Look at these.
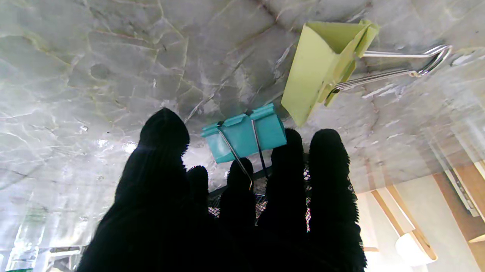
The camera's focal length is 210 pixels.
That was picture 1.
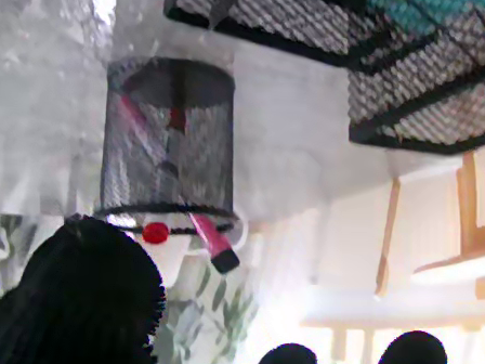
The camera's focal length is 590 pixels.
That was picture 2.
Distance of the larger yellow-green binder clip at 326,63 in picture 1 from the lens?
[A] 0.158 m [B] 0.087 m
B
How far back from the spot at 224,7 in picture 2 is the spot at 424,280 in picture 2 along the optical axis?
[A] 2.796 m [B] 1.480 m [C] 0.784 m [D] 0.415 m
D
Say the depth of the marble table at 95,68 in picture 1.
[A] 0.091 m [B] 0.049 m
A
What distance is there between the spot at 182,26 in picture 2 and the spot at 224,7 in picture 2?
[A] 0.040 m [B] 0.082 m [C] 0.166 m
C
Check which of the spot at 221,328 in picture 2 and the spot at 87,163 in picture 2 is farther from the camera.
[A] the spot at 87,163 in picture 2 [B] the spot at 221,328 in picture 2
B
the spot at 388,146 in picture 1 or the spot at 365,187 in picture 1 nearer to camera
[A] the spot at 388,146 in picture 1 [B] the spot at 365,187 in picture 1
A
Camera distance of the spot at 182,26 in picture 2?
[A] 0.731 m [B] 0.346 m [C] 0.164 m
B
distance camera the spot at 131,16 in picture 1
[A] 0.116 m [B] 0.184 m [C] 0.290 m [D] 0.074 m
D
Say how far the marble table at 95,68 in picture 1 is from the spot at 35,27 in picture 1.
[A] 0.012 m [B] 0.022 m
B
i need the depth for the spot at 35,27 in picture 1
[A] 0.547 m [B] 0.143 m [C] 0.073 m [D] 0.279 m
C
